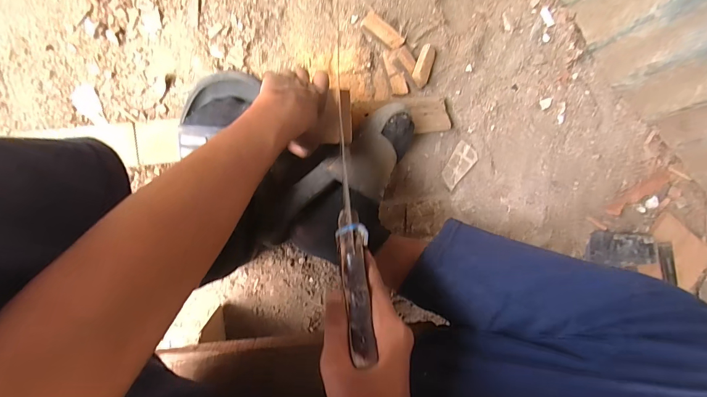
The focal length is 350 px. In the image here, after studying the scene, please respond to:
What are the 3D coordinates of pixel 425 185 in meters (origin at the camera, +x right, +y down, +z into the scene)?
(0.120, -0.022, 0.576)

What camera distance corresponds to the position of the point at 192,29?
49.8 centimetres

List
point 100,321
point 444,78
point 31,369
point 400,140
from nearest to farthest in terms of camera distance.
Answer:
point 31,369 < point 100,321 < point 400,140 < point 444,78

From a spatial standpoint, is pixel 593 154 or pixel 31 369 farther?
pixel 593 154

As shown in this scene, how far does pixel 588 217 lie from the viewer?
2.059ft

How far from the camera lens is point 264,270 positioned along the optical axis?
0.52 m

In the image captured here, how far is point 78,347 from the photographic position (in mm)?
140

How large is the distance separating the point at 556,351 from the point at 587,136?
0.45 meters

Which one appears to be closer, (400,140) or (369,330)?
(369,330)

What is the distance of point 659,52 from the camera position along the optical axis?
0.53 meters

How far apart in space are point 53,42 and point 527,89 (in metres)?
0.73

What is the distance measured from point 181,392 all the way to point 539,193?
0.60 m

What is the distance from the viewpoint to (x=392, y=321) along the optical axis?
26.9 cm

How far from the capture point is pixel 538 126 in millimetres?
609

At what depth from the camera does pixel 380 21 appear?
536 millimetres

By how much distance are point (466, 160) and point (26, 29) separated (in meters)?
0.67

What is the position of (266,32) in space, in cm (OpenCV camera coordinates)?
(-12.8, -24.4, 51.1)

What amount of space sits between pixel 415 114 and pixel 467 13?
0.21m

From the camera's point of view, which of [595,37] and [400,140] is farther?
[595,37]

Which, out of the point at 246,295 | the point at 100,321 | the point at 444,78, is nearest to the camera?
the point at 100,321

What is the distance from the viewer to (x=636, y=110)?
0.61 meters

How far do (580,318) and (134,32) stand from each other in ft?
2.17

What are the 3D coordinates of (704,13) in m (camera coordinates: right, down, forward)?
(0.463, -0.244, 0.459)
